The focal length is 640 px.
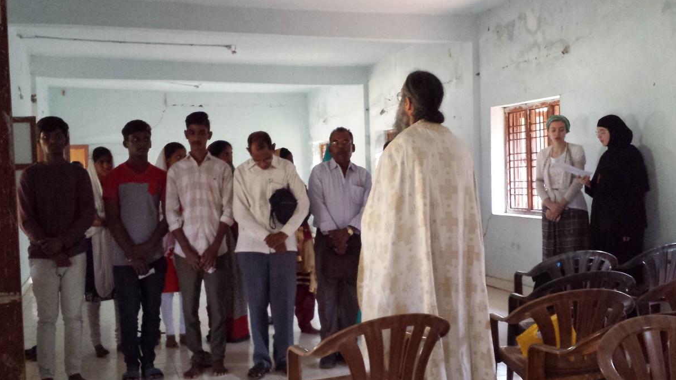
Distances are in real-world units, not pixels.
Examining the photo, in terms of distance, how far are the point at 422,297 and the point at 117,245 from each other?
213cm

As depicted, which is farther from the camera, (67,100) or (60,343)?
(67,100)

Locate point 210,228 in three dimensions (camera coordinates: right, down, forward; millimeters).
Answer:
(-796, 240, 3998)

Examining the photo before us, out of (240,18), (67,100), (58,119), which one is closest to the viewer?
(58,119)

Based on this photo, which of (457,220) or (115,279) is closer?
(457,220)

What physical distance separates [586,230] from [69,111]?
32.2ft

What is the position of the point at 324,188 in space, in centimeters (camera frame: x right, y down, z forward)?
(-9, -1, 416)

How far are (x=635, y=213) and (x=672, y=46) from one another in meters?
1.27

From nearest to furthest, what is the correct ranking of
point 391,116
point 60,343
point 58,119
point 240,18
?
point 58,119
point 60,343
point 240,18
point 391,116

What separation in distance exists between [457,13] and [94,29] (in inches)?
157

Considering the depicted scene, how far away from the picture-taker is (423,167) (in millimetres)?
2561

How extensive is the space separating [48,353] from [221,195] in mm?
1395

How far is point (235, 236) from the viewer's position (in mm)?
4420

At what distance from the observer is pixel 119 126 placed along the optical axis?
1222 cm

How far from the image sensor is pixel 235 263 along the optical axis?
448 centimetres

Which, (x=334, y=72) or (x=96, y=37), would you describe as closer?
(x=96, y=37)

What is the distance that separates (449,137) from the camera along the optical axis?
2.64 meters

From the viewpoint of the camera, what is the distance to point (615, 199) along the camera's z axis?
4910 millimetres

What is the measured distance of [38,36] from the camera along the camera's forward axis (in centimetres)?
796

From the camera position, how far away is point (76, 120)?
11.9 m

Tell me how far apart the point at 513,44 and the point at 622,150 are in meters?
2.15

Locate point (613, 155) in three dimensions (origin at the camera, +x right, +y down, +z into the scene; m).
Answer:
(2.13, -0.26, 4.96)

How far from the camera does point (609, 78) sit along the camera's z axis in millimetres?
5407
